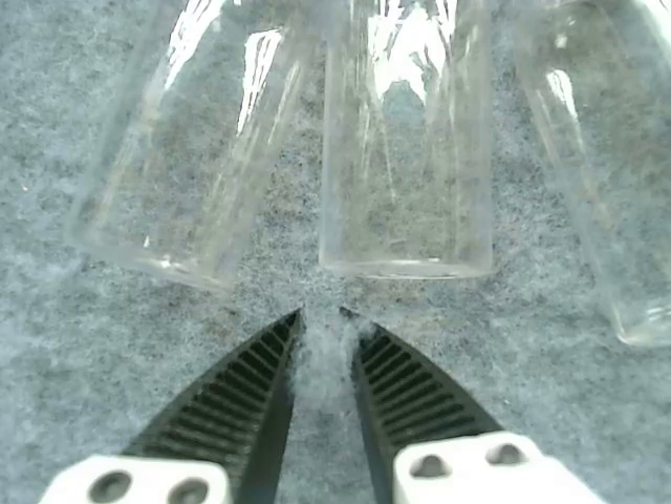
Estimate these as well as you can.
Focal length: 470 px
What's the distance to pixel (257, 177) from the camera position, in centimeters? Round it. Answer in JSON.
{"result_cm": 14}

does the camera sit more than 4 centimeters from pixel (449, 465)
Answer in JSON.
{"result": true}

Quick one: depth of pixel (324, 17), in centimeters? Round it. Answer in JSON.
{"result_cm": 14}

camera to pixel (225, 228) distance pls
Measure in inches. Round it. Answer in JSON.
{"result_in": 5}

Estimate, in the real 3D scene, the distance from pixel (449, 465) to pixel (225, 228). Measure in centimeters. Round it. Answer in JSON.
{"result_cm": 9}

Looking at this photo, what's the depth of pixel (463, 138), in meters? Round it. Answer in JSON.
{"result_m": 0.14}

